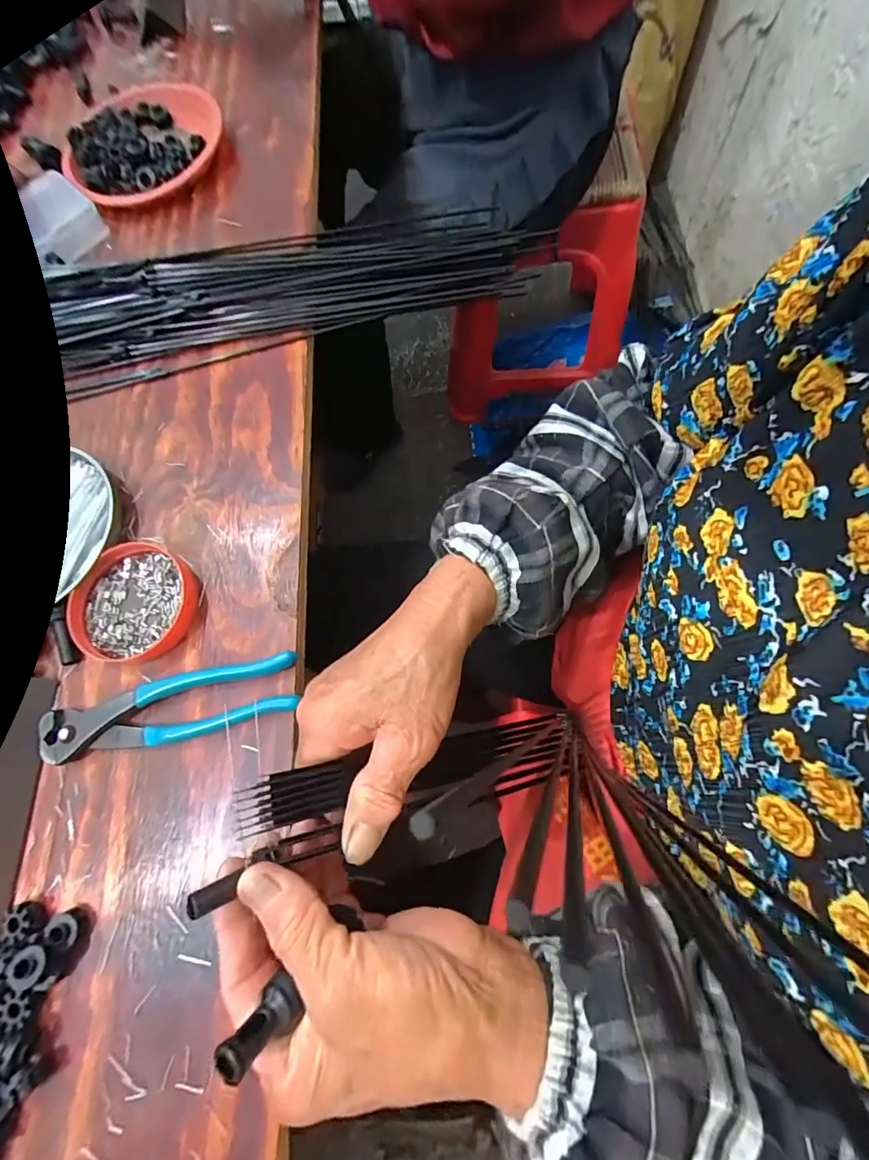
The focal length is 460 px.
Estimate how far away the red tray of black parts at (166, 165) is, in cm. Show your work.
Edges: (67, 145), (219, 144)
Actual size parallel to the image plane ≈ 14.3 cm
Size in the image = sqrt((219 - 67)^2 + (145 - 144)^2) = 152 px
Distance = focal length * actual size / size in the image = 460 * 14.3 / 152 = 43.3 cm
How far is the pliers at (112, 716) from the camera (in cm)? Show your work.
Edges: (39, 724), (296, 663)
Actual size parallel to the image plane ≈ 16.6 cm
Size in the image = sqrt((296 - 39)^2 + (724 - 663)^2) = 264 px
Distance = focal length * actual size / size in the image = 460 * 16.6 / 264 = 28.9 cm
